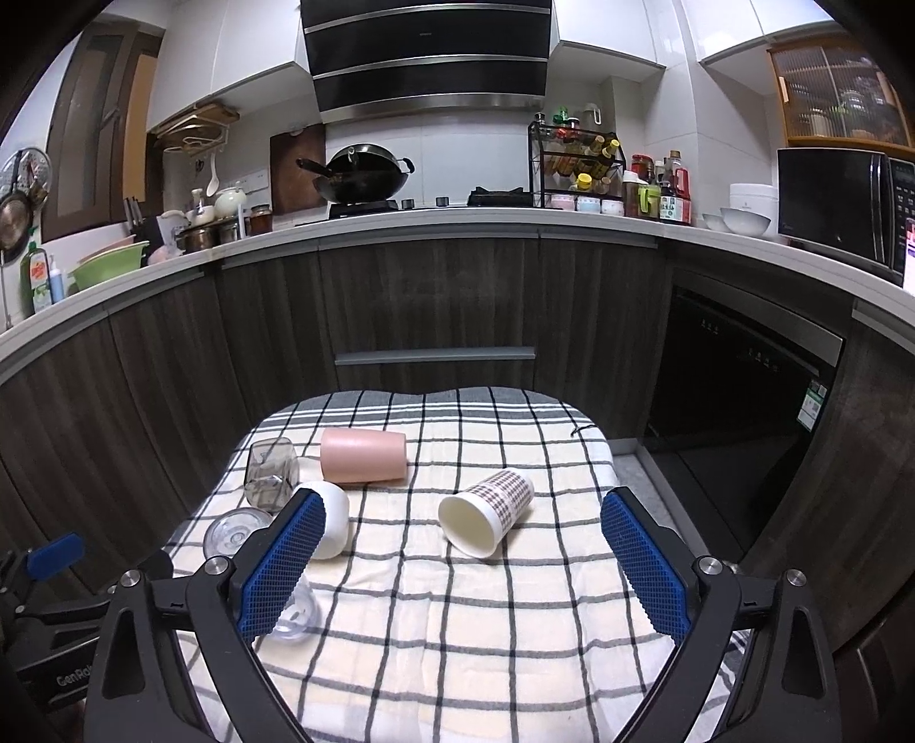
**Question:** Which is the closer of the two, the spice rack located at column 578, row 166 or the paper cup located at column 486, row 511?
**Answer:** The paper cup.

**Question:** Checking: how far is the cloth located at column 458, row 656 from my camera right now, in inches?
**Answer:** 9.1 in.

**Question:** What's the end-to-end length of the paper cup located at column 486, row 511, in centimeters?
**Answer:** 10.1 cm.

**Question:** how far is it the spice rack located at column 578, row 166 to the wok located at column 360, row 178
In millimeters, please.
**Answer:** 796 mm.

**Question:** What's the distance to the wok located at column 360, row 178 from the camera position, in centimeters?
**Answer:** 89.3 cm.

